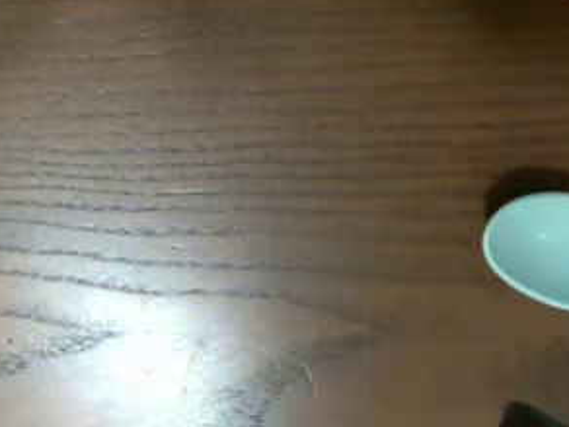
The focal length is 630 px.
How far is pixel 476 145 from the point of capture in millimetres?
190

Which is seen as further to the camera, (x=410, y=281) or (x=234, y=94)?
(x=410, y=281)

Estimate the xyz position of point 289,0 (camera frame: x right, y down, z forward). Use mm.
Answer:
(1, -58, 174)

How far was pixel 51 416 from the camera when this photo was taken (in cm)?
21.1

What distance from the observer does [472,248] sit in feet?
0.656

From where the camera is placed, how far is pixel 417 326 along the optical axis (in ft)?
0.680

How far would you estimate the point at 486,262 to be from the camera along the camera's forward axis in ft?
0.661

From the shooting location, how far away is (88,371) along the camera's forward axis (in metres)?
0.206

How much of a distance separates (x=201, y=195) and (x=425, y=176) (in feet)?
0.215

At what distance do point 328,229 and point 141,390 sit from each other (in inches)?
3.30

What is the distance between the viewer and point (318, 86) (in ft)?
0.598

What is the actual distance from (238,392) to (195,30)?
4.62 inches

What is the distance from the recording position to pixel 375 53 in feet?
0.592

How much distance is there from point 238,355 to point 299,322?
2.3 cm

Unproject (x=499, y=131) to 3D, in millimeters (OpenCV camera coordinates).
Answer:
(59, -23, 189)

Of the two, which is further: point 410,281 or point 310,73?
point 410,281

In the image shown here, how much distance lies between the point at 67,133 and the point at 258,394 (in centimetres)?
10.6

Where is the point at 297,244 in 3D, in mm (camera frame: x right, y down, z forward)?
(3, 10, 196)

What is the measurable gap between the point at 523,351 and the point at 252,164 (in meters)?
0.104

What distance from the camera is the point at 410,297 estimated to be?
0.204 metres

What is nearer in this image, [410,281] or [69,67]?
[69,67]
